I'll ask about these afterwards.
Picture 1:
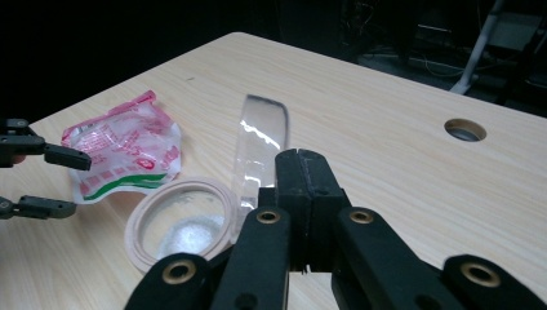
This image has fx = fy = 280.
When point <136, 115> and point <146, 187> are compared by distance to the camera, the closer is point <146, 187>.
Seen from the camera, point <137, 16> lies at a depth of 106.2 cm.
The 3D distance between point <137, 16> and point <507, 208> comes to 123.2 cm.
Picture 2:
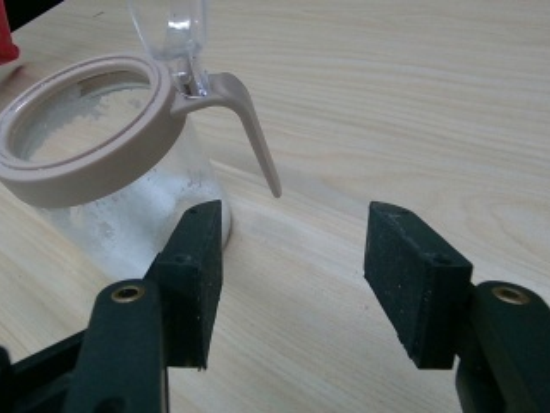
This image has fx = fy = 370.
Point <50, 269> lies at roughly 21.6 cm from the camera.
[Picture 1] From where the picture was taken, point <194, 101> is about 47.8 cm away.
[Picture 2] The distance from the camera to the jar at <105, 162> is 12.5 cm.
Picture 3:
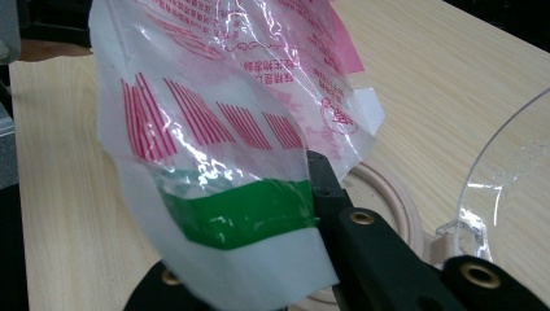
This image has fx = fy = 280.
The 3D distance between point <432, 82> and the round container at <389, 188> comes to 25.4 cm.
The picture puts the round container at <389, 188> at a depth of 13.4 cm.
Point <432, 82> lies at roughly 32.7 cm from the camera.
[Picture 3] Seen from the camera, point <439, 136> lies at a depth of 27.6 cm.
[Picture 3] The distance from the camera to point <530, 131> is 9.6 cm.
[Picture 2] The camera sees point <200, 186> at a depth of 16.9 cm.
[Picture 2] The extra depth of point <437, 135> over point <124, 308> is 16.5 cm.
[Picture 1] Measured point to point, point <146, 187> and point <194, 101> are 21.5 cm apart.
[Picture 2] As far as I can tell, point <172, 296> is 7.2 cm from the camera.
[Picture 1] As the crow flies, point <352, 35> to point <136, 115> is 173.8 cm.
